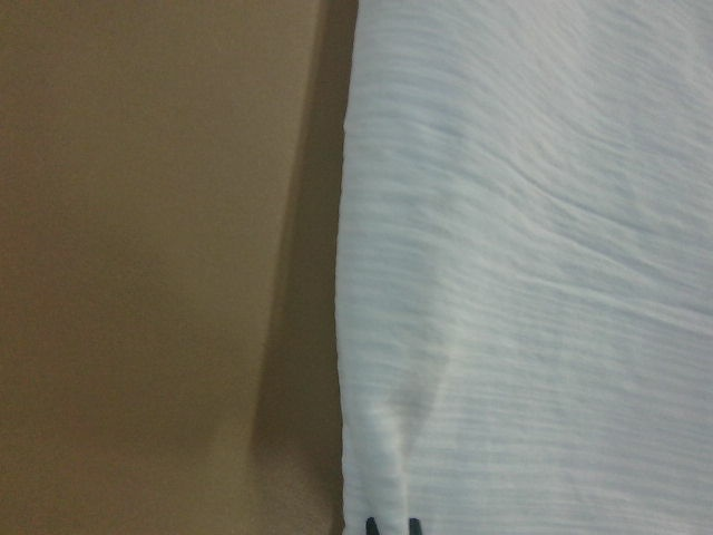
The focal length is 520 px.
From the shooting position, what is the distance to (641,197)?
19.7 centimetres

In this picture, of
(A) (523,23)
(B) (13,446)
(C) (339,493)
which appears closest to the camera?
(B) (13,446)

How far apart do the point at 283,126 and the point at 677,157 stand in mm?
156

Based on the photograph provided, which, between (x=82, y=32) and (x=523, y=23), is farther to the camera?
(x=523, y=23)

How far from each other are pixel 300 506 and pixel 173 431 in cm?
4.4

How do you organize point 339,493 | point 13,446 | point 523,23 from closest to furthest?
point 13,446
point 339,493
point 523,23

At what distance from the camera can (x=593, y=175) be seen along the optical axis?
190 mm

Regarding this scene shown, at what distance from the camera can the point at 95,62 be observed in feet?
0.47

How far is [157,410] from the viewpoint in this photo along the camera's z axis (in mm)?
144

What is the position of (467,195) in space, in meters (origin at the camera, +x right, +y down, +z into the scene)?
(0.036, -0.024, 0.167)

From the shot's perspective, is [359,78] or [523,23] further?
[523,23]

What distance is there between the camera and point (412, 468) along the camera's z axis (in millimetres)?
156

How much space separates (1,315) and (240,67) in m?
0.10

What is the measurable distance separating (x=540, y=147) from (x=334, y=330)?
9.7 cm

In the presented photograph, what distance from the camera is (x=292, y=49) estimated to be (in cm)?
15.9

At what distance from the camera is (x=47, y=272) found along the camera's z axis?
0.14 metres

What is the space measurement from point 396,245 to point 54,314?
9.7 centimetres

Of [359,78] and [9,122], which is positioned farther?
[359,78]

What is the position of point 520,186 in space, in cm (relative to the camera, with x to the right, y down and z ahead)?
(5.6, -2.9, 17.8)

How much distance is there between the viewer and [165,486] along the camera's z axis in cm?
14.4

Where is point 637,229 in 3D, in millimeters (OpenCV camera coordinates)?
(106, -16, 196)

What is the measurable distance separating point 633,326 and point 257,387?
5.49 inches

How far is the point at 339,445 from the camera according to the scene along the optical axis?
160 mm
